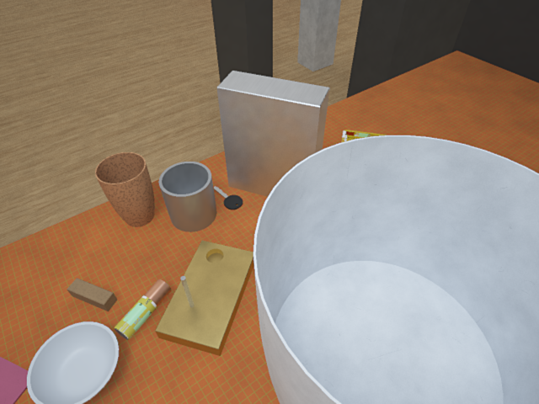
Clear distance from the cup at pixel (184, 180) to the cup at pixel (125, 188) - 1.3 centimetres
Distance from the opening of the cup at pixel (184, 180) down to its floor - 6.4 centimetres
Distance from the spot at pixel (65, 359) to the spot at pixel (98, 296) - 7.0 centimetres
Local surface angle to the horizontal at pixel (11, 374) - 0°
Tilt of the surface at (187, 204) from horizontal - 90°
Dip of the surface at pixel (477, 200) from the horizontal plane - 89°
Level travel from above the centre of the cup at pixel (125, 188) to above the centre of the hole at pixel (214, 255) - 14.5 centimetres
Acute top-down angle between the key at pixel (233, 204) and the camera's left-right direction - 37°
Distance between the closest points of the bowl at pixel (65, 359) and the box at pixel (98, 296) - 2.7 centimetres
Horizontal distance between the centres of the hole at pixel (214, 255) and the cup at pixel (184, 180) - 9.6 centimetres
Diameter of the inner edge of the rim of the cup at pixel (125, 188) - 5.9 centimetres
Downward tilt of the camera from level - 46°
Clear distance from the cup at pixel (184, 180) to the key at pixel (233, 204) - 1.3 centimetres
